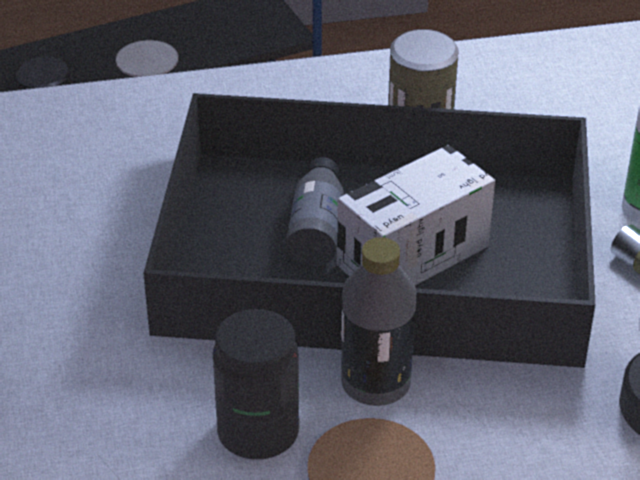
1. Who's farther from the camera here, the spot at pixel (397, 138) or the jar at (256, 384)?
The spot at pixel (397, 138).
2. i need the depth for the bottle at (378, 326)
1.22 m.
3. Depth to the box at (420, 214), please.
1.34 m.
4. How far into the scene is the spot at pixel (386, 337), counting from the camera?
1.23 m.
5. What's the distance from my viewpoint to the spot at pixel (620, 241)?
1.40 m.
6. Depth comparison between the spot at pixel (257, 266) and the spot at pixel (293, 390): which is farther?
The spot at pixel (257, 266).
